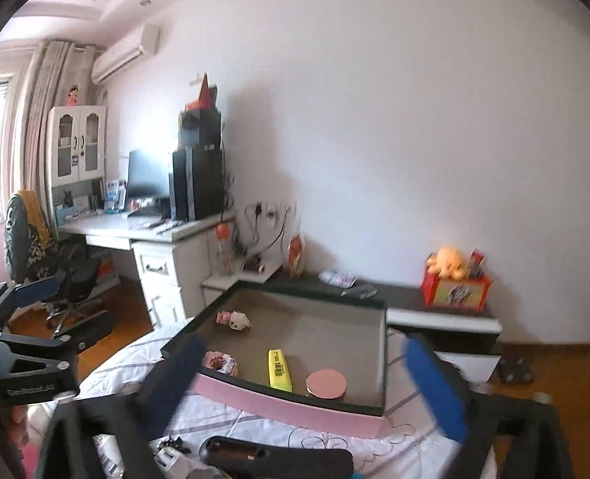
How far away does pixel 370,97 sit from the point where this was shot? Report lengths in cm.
Somewhere near 111.9cm.
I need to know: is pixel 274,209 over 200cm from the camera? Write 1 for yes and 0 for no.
0
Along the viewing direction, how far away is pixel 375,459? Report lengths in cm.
Somewhere near 18.3cm.
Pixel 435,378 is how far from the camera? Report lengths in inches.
Approximately 3.0in.
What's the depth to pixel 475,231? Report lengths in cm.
I'd estimate 109.9cm.
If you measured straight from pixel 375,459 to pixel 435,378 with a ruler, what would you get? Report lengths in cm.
About 20.7cm, straight-line.
